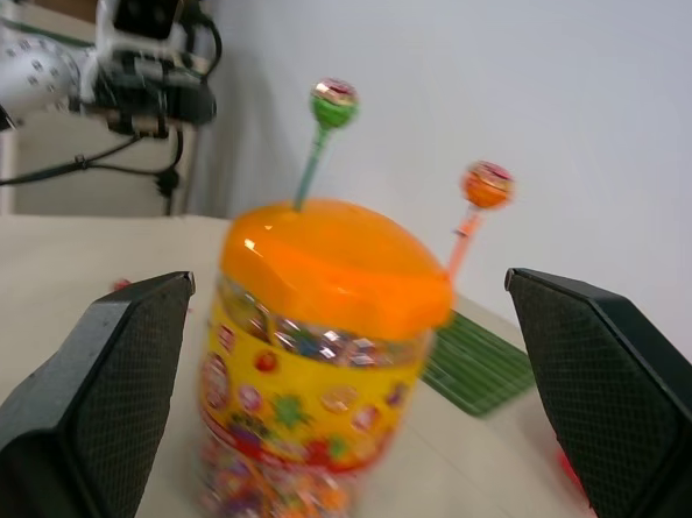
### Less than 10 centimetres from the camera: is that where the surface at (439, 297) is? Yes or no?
No.

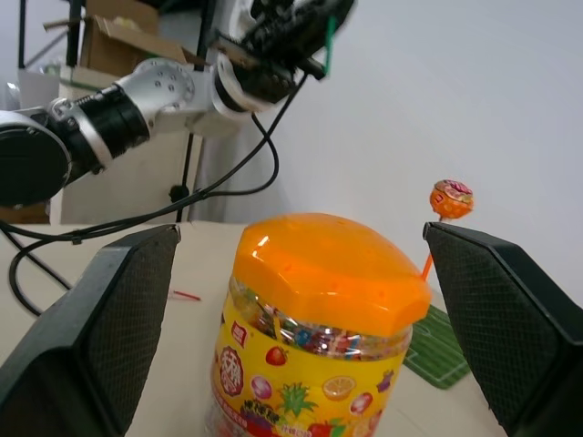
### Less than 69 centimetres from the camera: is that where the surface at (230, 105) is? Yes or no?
Yes.

